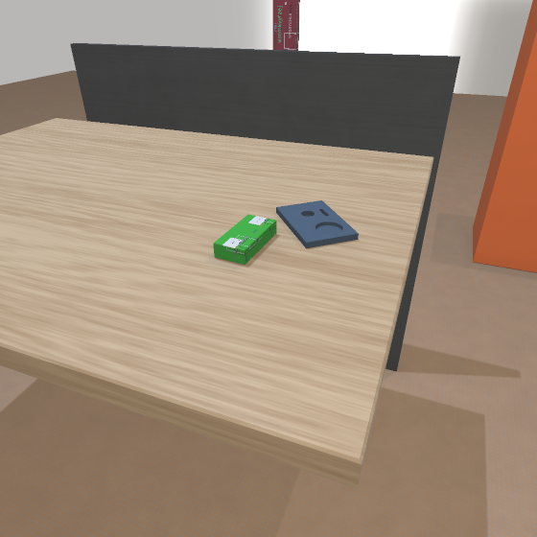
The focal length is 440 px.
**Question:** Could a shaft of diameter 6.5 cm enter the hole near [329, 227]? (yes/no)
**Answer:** no

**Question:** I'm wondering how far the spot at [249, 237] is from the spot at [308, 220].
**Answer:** 9.4 cm

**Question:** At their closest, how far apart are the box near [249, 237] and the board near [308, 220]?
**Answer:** 2.0 cm

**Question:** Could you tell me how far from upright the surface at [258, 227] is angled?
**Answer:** 89 degrees

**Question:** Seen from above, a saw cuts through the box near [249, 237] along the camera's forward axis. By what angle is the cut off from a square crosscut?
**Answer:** 64 degrees

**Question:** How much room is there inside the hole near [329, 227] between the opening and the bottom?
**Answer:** 0.5 cm

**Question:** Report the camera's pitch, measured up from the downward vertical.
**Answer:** 58 degrees

